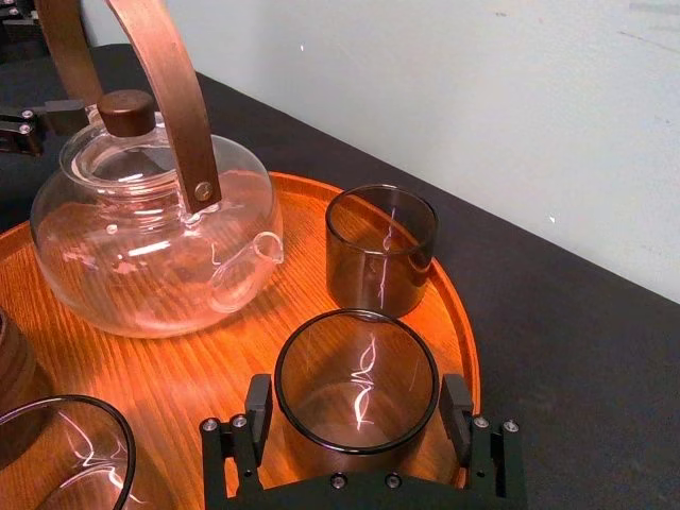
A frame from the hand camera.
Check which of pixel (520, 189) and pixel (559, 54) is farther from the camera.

Pixel (520, 189) is more distant.

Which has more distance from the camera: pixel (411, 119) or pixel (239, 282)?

That's pixel (411, 119).

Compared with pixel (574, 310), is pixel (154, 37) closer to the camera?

Yes

